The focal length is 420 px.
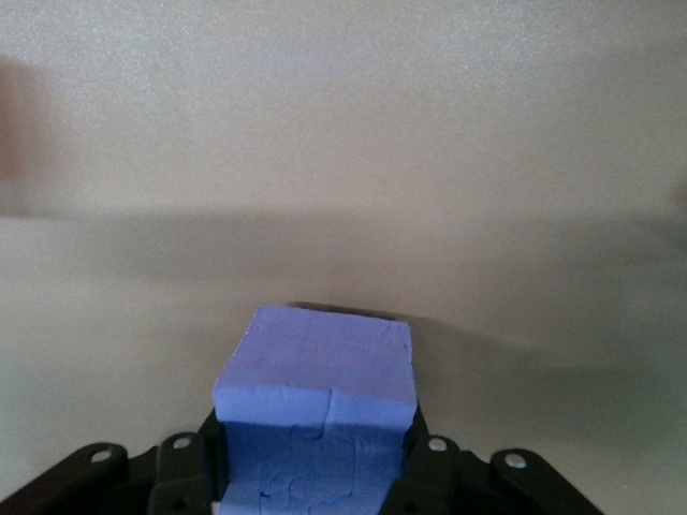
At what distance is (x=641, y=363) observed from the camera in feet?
0.589

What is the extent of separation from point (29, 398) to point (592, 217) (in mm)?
286

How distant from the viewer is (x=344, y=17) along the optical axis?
0.152 m

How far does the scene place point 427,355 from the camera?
0.619ft

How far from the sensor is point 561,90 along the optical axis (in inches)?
6.00

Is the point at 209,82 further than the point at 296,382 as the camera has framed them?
Yes

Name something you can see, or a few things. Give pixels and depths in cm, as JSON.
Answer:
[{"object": "purple block", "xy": [313, 413], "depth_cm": 12.4}]

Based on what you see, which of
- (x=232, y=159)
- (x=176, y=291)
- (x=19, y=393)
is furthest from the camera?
(x=19, y=393)

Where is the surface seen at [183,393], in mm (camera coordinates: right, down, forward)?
(-82, 66, 208)

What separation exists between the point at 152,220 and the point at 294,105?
3.17 inches

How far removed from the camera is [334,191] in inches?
6.75

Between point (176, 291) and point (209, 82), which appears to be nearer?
point (209, 82)

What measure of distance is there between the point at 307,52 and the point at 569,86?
0.322 ft

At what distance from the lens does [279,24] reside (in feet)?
0.508

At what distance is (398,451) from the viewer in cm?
12.5

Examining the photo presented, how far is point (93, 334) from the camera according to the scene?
0.665 feet

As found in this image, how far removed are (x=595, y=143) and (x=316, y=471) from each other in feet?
0.506

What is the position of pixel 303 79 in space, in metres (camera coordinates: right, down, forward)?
(-0.017, -0.070, 0.160)
